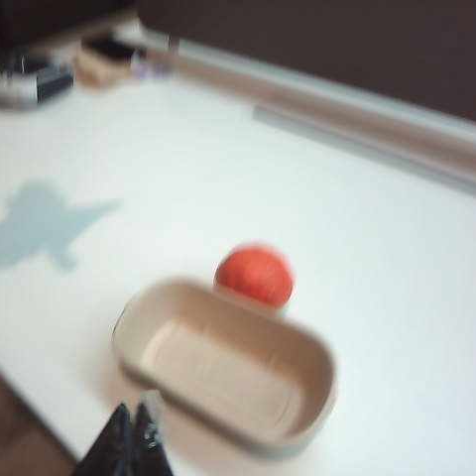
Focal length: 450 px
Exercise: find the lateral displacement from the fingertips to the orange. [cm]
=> 7.4 centimetres right
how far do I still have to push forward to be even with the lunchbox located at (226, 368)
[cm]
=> 23.1 centimetres
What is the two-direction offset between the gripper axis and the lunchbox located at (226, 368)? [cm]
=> 5.0 centimetres right, 24.1 centimetres down
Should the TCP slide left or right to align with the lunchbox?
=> right
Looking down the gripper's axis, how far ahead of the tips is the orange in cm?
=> 27.8 centimetres
